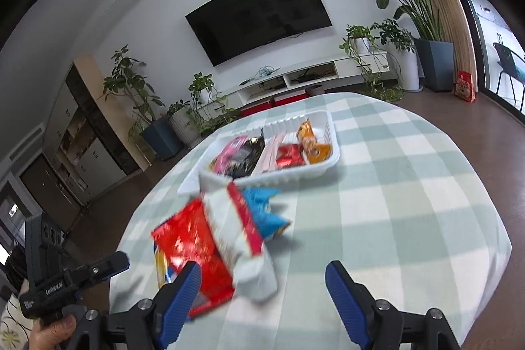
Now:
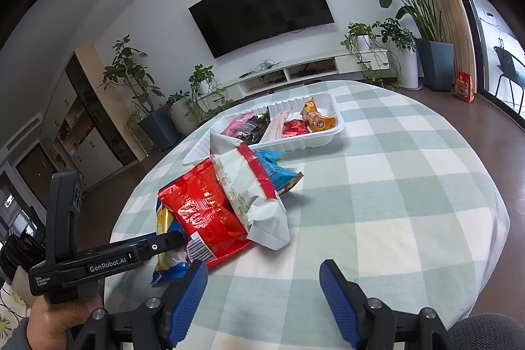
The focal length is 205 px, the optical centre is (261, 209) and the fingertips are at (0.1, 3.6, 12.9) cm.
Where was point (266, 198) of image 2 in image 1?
[251, 254]
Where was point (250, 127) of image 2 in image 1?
[243, 155]
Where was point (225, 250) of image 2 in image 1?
[217, 295]
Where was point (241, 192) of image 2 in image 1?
[228, 243]
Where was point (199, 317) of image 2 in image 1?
out of view
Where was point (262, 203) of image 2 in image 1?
[247, 260]
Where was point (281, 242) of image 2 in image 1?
[267, 294]
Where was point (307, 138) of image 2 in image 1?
[300, 171]
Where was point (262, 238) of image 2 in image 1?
[248, 292]
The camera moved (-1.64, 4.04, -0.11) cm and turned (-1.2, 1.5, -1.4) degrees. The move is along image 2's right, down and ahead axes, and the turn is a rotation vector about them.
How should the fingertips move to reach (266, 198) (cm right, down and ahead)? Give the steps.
Match in image 1: (251, 254)
Lens distortion: small
Corrected for the turn = (251, 254) rotated by (1.2, -1.5, 1.4) degrees = (245, 249)
Parallax in y = 249 − 198 = 51 px
Pixels from centre = 249 − 209 = 40 px
Depth = (focal length × move down − pixels from centre × move ahead) / parallax = (205 × 4.04 − 40 × (-0.11)) / 51 = (828.2 − (-4.4)) / 51 = 832.6 / 51 = 16.3 cm
Right of the camera = (x − centre x) × depth / focal length = (266 − 261) × 16.3 / 205 = 0.4 cm
Down from the camera = (y − centre y) × depth / focal length = (198 − 209) × 16.3 / 205 = -0.9 cm
From the fingertips = (right, down, depth) − fingertips = (0.4, -0.9, 16.3) − (0.1, 3.6, 12.9) = (0.3, -4.5, 3.4) cm
Between the fingers? no
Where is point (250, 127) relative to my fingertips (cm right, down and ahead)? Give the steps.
Match in image 1: (243, 155)
Lens distortion: too large to triangulate
Estimated depth ≈ 32.4 cm
Right of the camera ≈ -1.9 cm
Down from the camera ≈ -13.7 cm
From the fingertips = (right, down, depth) − fingertips = (-1.9, -13.7, 32.4) − (0.1, 3.6, 12.9) = (-2.0, -17.3, 19.5) cm
Between the fingers? no
